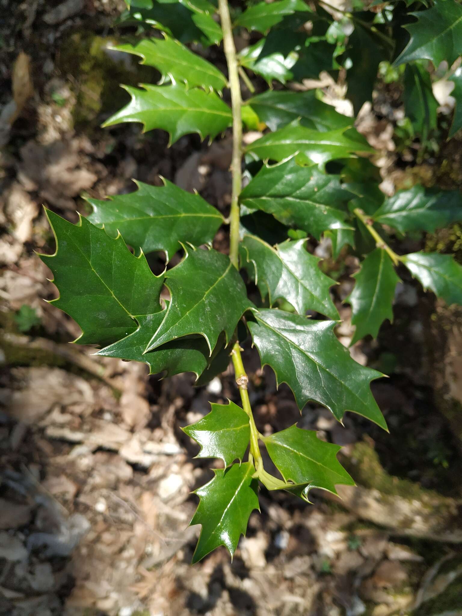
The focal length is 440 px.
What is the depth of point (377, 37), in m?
0.242
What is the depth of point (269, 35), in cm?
23.9
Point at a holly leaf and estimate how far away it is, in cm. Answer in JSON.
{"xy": [157, 218], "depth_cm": 19.7}
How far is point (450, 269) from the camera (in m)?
0.242
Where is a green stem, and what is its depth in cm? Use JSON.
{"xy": [246, 402], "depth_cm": 17.8}
